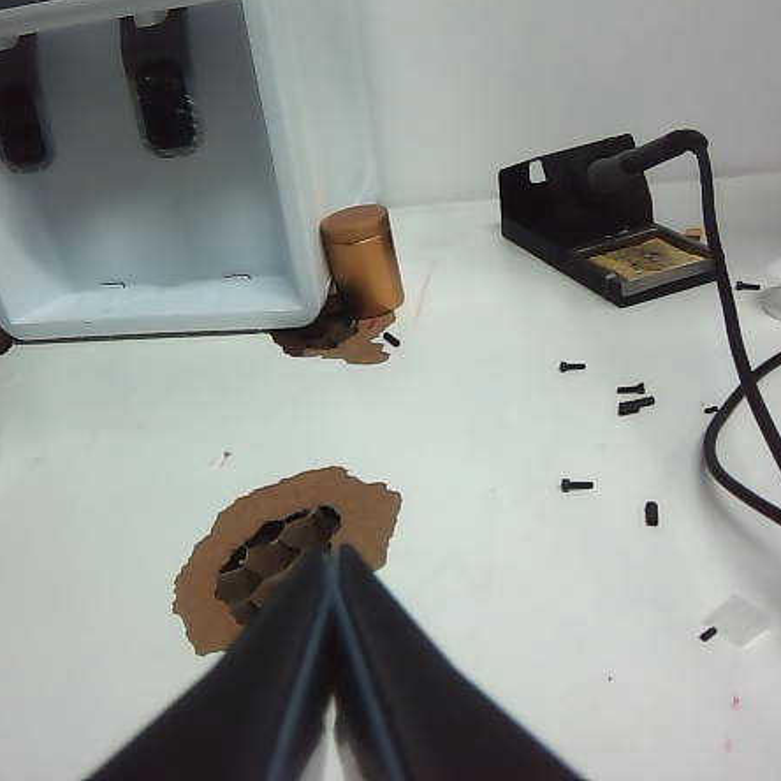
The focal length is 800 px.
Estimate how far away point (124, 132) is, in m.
0.530
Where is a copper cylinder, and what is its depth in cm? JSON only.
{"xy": [359, 231], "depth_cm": 53.1}
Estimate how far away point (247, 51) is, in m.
0.475
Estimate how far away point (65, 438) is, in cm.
47.7
